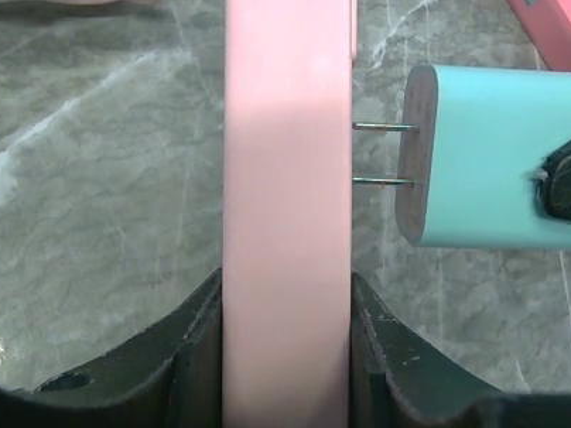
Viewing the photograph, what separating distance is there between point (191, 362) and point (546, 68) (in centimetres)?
31.5

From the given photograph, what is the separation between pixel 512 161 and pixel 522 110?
11 mm

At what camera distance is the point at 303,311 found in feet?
0.370

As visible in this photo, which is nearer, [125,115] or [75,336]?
[75,336]

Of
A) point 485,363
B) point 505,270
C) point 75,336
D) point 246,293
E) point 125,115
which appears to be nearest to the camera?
point 246,293

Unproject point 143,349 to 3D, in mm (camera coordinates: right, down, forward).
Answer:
(-23, 22, 91)

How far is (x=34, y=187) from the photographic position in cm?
19.1

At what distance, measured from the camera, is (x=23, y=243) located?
184 millimetres

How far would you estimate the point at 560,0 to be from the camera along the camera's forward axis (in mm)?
306

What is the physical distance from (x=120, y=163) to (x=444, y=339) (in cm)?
14.8

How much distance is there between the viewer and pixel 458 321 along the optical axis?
9.32 inches

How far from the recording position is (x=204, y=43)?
0.239 m

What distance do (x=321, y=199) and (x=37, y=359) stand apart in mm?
113

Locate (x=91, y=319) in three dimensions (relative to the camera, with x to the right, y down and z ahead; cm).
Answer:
(-6.3, 3.4, 18.3)

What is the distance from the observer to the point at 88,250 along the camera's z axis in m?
0.190

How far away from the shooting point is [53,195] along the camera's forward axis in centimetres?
19.2

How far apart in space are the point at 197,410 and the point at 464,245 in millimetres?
70

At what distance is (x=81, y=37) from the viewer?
0.715 feet

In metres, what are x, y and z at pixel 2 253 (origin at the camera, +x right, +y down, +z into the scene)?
(-0.090, 0.013, 0.180)

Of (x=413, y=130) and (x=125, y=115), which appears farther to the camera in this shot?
(x=125, y=115)

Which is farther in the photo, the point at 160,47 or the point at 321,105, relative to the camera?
the point at 160,47

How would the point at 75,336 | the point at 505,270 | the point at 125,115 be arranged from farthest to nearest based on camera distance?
the point at 505,270
the point at 125,115
the point at 75,336

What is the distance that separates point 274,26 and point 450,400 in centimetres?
8.0
